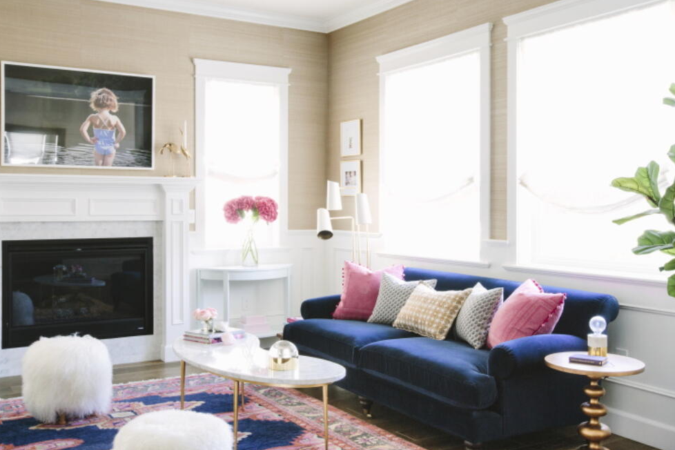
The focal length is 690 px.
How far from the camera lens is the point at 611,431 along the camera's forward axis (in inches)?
157

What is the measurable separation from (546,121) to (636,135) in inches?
25.4

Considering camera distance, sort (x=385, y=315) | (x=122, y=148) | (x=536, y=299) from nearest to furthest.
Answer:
1. (x=536, y=299)
2. (x=385, y=315)
3. (x=122, y=148)

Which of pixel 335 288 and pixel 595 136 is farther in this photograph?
pixel 335 288

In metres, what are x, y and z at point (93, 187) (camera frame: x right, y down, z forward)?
(-1.95, -0.30, 5.51)

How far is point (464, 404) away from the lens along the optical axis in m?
3.46

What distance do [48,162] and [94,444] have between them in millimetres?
2613

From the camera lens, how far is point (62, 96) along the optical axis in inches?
216

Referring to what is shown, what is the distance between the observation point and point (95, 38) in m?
5.64

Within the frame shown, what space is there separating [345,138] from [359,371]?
277cm

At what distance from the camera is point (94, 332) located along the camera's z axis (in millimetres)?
5594

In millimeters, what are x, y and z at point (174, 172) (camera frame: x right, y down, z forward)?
(-1404, -450, 5969)

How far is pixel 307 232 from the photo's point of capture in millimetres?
6650

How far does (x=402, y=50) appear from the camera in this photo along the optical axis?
18.7 feet

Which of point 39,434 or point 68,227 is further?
point 68,227

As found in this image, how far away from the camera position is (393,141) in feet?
19.4

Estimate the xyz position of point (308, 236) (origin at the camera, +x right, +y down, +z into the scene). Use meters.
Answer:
(-0.28, 0.11, 6.66)

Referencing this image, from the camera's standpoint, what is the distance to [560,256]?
176 inches

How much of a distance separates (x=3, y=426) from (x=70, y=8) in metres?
3.29

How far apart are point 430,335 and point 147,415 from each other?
6.38ft

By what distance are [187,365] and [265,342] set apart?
1.08 metres

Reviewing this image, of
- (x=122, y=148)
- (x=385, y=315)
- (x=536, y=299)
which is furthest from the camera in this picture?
(x=122, y=148)

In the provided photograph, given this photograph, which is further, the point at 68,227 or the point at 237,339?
the point at 68,227
